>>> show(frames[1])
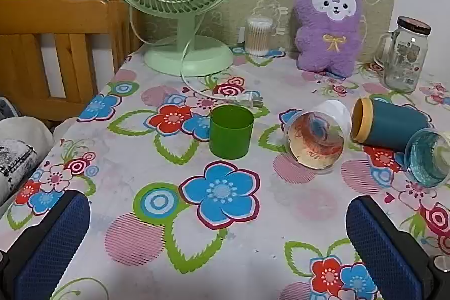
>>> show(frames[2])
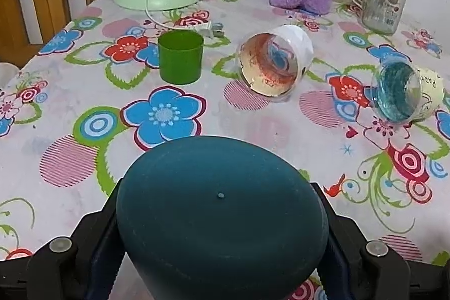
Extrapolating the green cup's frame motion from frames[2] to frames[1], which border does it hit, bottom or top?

bottom

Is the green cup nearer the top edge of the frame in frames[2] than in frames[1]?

yes

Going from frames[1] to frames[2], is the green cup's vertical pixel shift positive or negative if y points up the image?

positive

